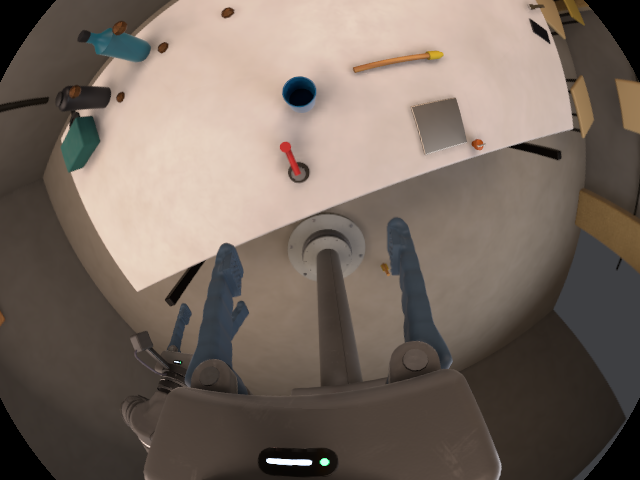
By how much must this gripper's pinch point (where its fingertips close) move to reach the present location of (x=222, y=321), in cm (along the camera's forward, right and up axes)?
(-7.3, -4.7, -3.9)

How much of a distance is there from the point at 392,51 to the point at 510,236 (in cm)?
207.6

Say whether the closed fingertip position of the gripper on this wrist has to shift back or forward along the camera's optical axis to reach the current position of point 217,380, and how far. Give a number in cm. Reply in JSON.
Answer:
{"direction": "back", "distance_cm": 11.5}

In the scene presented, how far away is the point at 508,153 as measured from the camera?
1.168m

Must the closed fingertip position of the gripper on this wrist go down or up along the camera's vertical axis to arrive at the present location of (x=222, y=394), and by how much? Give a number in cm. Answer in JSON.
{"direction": "down", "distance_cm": 4.3}

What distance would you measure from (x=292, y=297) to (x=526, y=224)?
2.422m

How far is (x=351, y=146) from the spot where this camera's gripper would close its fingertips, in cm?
41.8

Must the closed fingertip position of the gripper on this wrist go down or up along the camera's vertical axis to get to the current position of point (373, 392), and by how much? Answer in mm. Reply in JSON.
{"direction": "down", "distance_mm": 36}

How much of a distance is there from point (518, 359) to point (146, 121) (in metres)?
5.089

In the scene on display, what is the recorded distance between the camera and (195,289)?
5.440 ft

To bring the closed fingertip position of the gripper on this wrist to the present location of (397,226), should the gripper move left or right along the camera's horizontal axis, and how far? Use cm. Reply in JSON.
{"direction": "right", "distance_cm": 6.5}

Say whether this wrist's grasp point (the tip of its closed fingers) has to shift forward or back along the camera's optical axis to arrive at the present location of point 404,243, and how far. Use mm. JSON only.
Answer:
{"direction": "back", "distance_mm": 42}

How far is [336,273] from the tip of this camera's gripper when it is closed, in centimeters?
97.1

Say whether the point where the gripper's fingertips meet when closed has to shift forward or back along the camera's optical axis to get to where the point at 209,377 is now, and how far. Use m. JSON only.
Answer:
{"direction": "back", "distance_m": 0.114}

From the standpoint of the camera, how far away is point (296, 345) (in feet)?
6.615

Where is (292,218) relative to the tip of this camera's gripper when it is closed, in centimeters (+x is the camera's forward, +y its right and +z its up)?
(41.5, -6.9, 6.5)

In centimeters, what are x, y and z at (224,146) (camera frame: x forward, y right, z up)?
(49.0, -25.1, 24.6)

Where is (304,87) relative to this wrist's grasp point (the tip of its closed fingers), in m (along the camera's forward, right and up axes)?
(0.238, -0.029, 0.362)

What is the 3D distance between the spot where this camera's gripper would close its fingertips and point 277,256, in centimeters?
138.3

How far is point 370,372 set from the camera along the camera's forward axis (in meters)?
2.373
